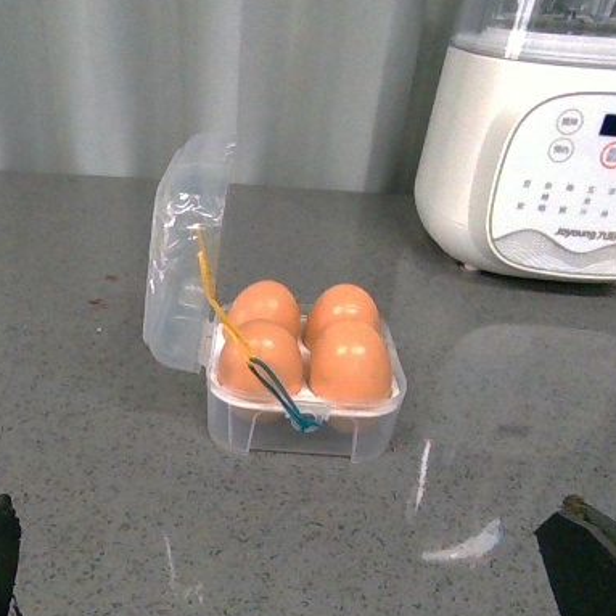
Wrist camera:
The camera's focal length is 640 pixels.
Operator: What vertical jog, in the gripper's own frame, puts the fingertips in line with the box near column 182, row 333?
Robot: 6.1 centimetres down
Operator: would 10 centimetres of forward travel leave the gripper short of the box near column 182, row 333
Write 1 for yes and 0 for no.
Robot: 1
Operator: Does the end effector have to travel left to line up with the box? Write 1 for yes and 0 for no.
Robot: 1
